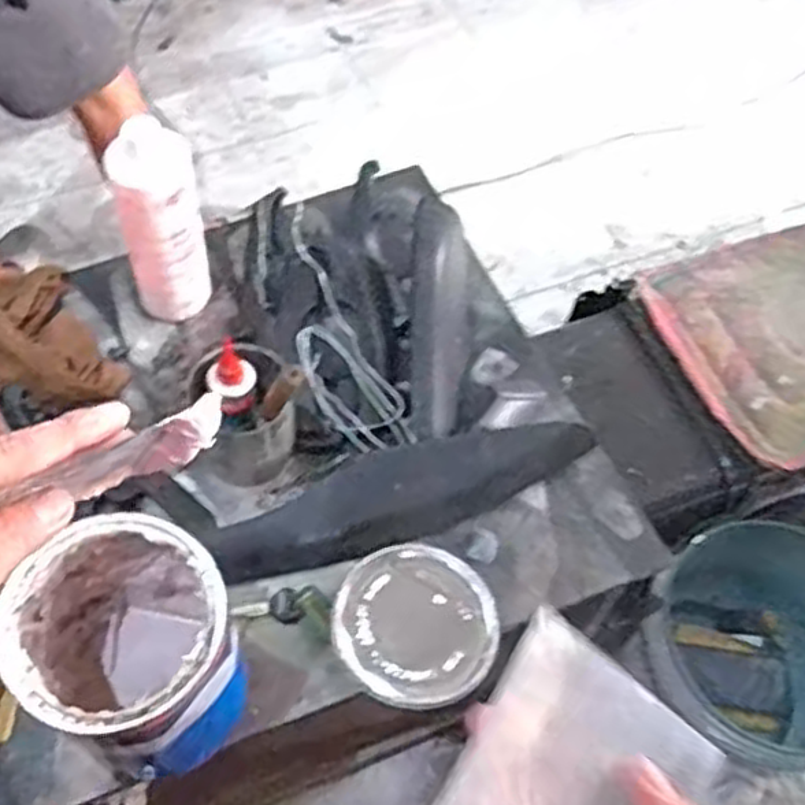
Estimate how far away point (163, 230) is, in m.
0.940
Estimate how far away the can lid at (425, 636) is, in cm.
86.9
